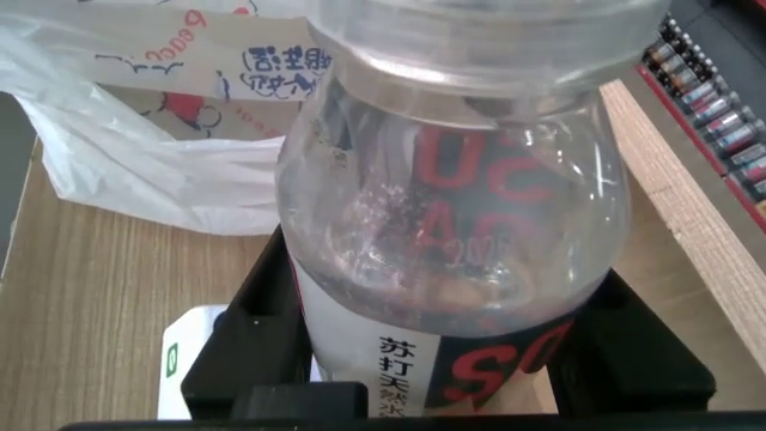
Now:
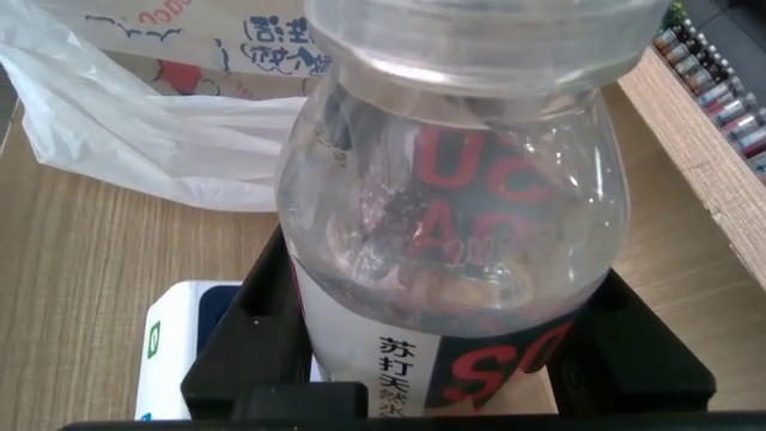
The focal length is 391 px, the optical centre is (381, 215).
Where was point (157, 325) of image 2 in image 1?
[174, 346]
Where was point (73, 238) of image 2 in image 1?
[93, 267]
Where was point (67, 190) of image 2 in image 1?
[85, 223]
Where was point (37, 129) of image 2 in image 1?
[57, 167]
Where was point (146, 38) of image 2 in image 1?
[152, 72]
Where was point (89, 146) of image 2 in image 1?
[105, 182]
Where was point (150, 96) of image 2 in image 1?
[165, 142]
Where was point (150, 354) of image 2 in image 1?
[168, 374]
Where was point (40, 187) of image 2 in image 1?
[61, 220]
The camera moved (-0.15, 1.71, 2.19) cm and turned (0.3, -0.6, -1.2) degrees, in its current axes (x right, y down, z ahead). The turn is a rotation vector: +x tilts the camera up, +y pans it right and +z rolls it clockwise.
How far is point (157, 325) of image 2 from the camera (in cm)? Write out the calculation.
Match in image 1: (174, 346)
Lens distortion: small
With the camera's turn undone = (174, 346) rotated by (-0.3, 0.6, 1.2) degrees = (176, 343)
Shift in x = 176 - 157 = 19 px
Pixels from centre = 176 - 381 = -205 px
Depth = (focal length * move right - pixels from centre * move ahead) / shift = (391 * (-0.15) - (-205) * 2.19) / 19 = (-58.65 - (-448.95)) / 19 = 390.3 / 19 = 20.5 cm
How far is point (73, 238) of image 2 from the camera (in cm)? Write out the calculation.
Match in image 1: (93, 267)
Lens distortion: small
With the camera's turn undone = (93, 267) rotated by (-0.3, 0.6, 1.2) degrees = (98, 263)
Shift in x = 98 - 73 = 25 px
Pixels from centre = 98 - 381 = -283 px
Depth = (focal length * move right - pixels from centre * move ahead) / shift = (391 * (-0.15) - (-283) * 2.19) / 25 = (-58.65 - (-619.77)) / 25 = 561.12 / 25 = 22.4 cm
